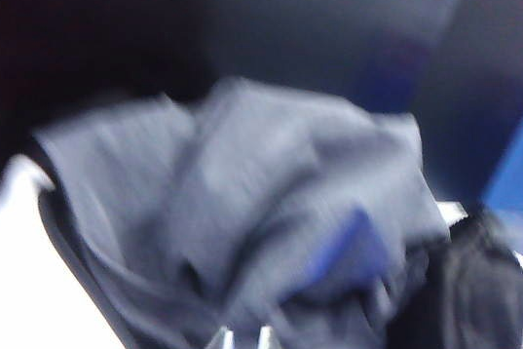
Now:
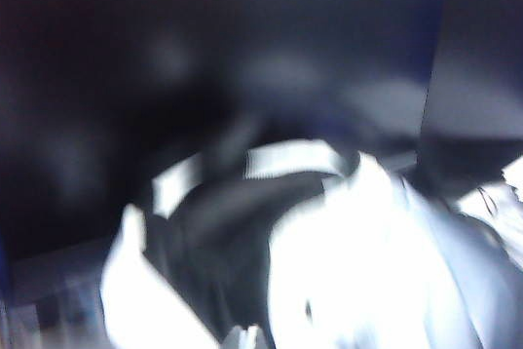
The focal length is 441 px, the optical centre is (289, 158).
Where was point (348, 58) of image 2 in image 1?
[341, 62]
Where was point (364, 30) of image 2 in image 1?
[366, 37]
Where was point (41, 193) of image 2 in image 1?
out of view
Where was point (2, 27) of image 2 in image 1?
out of view
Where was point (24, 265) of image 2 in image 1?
out of view
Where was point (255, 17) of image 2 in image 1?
out of view
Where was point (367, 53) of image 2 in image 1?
[360, 64]
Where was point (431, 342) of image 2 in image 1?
out of view
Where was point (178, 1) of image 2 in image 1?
out of view
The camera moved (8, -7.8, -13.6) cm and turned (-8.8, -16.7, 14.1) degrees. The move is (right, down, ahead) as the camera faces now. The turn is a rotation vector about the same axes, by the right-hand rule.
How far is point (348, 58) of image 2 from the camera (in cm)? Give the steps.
Match in image 1: (341, 62)
Lens distortion: small
With the camera's turn undone = (341, 62) rotated by (8.8, 16.7, -14.1) degrees = (447, -50)
Disparity in y = -50 - 58 = -108 px
Pixels from centre = -50 - 158 = -208 px
Depth = (focal length · move down - pixels from centre · move ahead) / disparity = (441 · (-7.8) - (-208) · (-13.6)) / (-108) = (-3439.8 - 2828.8) / (-108) = -6268.6 / (-108) = 58.0 cm
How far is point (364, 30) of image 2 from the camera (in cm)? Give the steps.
Match in image 1: (366, 37)
Lens distortion: small
With the camera's turn undone = (366, 37) rotated by (8.8, 16.7, -14.1) degrees = (471, -90)
Disparity in y = -90 - 30 = -120 px
Pixels from centre = -90 - 158 = -248 px
Depth = (focal length · move down - pixels from centre · move ahead) / disparity = (441 · (-7.8) - (-248) · (-13.6)) / (-120) = (-3439.8 - 3372.8) / (-120) = -6812.6 / (-120) = 56.8 cm
